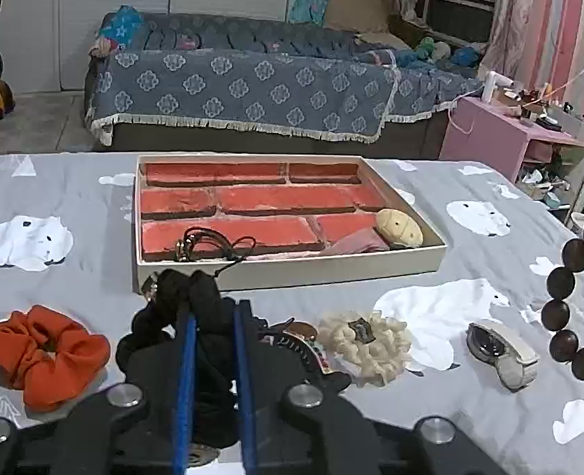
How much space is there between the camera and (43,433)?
6.3 centimetres

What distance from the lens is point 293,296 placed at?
1.342 feet

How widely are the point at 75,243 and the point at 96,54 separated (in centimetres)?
228.2

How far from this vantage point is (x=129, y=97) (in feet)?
4.784

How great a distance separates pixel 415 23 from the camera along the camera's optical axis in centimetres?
322.1

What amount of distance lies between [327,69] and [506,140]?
87.1 centimetres

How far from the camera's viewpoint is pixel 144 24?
8.426 feet

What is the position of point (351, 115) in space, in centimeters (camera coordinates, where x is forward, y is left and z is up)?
(183.7, -27.1, 53.0)

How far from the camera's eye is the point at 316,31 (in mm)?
3232

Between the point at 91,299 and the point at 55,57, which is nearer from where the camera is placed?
the point at 91,299

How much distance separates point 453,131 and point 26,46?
3176 millimetres

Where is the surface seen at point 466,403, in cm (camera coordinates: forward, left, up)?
(32.0, -15.0, -13.8)

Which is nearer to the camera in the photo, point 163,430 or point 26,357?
point 163,430

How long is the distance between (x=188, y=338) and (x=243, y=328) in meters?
0.014

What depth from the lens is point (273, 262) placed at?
0.394 m

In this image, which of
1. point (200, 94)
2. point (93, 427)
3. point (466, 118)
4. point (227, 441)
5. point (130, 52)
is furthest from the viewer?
point (466, 118)

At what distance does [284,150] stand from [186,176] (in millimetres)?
1290

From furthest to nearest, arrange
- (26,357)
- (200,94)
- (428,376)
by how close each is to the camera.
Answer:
(200,94), (428,376), (26,357)

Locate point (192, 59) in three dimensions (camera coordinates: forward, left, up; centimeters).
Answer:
(148.1, 35.8, 66.7)

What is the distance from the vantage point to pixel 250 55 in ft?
5.253

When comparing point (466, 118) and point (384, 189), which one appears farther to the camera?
point (466, 118)

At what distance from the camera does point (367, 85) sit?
1.789 metres

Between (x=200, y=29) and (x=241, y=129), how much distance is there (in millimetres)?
1688
